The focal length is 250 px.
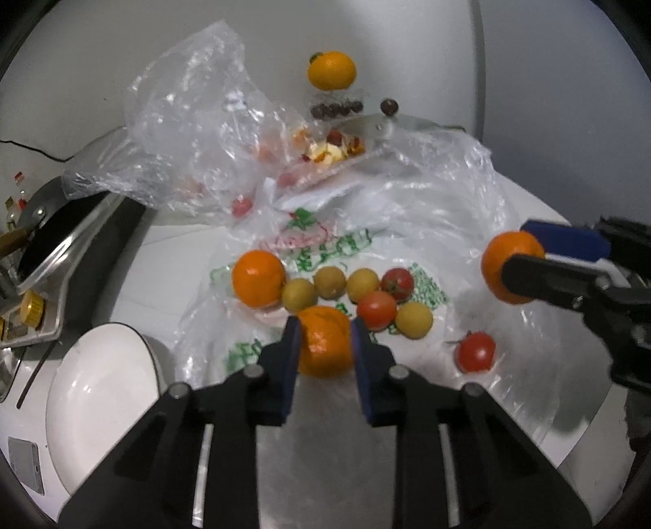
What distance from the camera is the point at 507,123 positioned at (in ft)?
1.240

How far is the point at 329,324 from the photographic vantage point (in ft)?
0.403

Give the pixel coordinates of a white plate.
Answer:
[102, 391]

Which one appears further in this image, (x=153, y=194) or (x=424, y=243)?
(x=153, y=194)

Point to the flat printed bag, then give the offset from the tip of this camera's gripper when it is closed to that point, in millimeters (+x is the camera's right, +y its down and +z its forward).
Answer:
(330, 248), offset (6, -48, 108)

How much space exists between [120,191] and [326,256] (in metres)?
0.320

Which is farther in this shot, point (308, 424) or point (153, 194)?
point (153, 194)

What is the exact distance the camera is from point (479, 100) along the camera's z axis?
1.956ft

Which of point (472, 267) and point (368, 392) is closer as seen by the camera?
point (368, 392)

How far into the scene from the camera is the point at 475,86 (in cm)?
55.9

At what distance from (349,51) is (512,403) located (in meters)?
0.689

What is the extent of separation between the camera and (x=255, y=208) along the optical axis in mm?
233

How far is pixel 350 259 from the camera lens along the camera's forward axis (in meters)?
0.227

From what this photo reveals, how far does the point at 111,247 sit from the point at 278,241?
0.875 feet

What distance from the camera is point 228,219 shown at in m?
0.296

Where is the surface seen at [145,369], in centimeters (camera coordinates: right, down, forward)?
(-13.2, 7.9, 13.7)

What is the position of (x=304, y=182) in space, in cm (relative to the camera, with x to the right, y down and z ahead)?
(-1.9, -7.5, 22.5)

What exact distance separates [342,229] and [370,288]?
78mm

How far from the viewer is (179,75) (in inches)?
7.48
